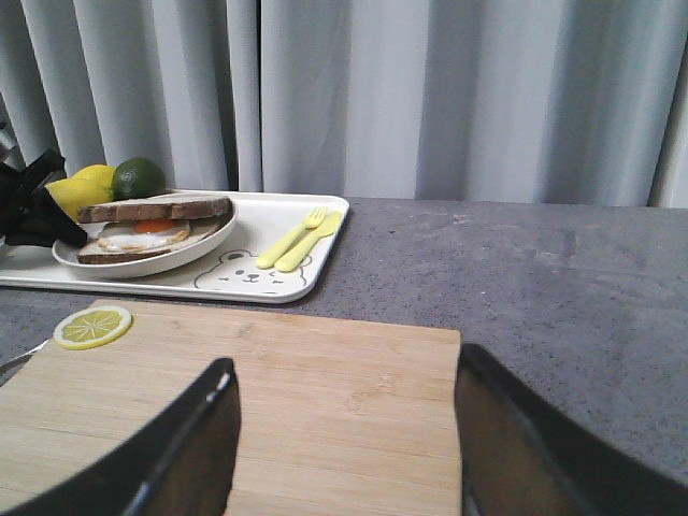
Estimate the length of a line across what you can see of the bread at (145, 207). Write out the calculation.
Real span ~ 16.2 cm
Edge pixels: (79, 210), (231, 204)
Span in the image = sqrt((231 - 79)**2 + (210 - 204)**2) = 152 px
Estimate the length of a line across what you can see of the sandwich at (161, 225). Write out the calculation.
Real span ~ 15.1 cm
Edge pixels: (95, 235), (231, 216)
Span in the image = sqrt((231 - 95)**2 + (235 - 216)**2) = 137 px
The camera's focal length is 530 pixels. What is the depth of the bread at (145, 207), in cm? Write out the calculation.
Depth = focal length * real span / span in the image = 530 * 16.2 / 152 = 56.5 cm
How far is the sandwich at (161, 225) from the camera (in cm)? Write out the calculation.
Depth = focal length * real span / span in the image = 530 * 15.1 / 137 = 58.4 cm
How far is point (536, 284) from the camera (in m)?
0.523
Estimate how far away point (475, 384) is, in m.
0.096
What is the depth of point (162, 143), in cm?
81.9
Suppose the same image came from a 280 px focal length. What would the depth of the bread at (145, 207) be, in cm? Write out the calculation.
Depth = focal length * real span / span in the image = 280 * 16.2 / 152 = 29.8 cm
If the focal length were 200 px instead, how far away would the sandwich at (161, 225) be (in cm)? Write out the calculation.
Depth = focal length * real span / span in the image = 200 * 15.1 / 137 = 22.0 cm
